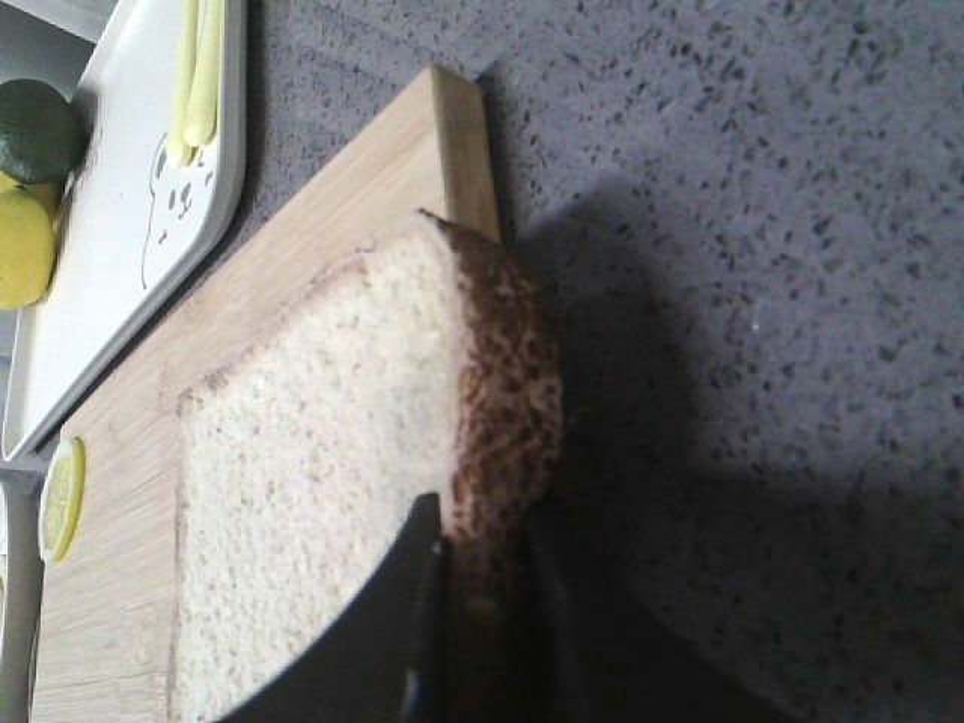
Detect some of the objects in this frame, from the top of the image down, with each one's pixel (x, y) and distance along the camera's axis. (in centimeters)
1. pale yellow stick: [201, 124], 33.8 cm
2. pale yellow stick: [179, 154], 35.4 cm
3. yellow fruit: [48, 193], 56.2 cm
4. white tray: [131, 226], 41.6 cm
5. bread slice: [422, 362], 12.9 cm
6. yellow lemon slice: [62, 493], 35.3 cm
7. wooden cutting board: [104, 646], 28.2 cm

